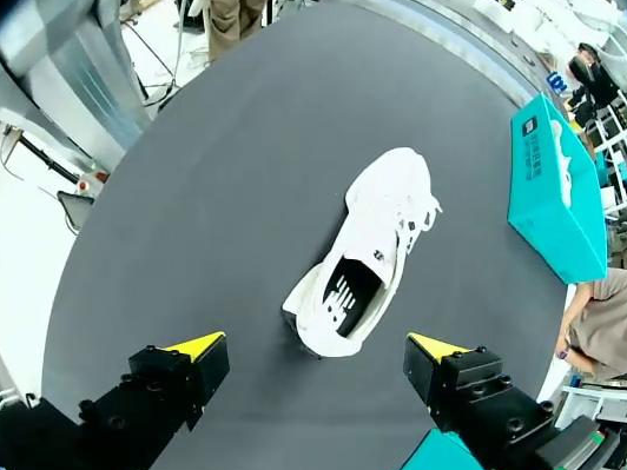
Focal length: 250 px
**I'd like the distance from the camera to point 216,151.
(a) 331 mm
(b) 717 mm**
(a)

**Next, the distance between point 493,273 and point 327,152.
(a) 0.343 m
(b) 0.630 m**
(a)

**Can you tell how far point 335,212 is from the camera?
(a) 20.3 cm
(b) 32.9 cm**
(b)

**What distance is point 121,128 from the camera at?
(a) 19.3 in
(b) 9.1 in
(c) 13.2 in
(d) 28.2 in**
(a)

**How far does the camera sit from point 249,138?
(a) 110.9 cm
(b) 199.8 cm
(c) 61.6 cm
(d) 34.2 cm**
(d)

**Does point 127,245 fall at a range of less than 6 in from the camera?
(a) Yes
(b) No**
(b)

